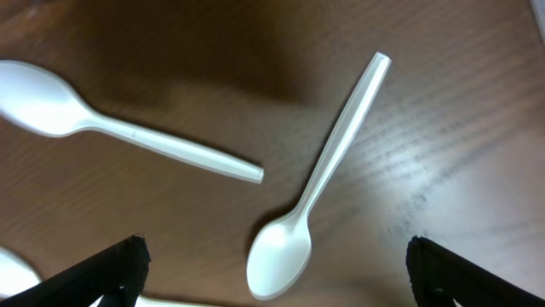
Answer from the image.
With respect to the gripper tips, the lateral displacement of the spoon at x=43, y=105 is 13.1 cm to the left.
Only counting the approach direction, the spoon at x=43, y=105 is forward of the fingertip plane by 8.1 cm.
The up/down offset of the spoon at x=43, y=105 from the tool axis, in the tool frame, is 2.8 cm up.
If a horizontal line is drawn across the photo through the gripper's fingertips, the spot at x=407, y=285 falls below it.
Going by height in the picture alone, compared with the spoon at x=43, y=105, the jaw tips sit lower.
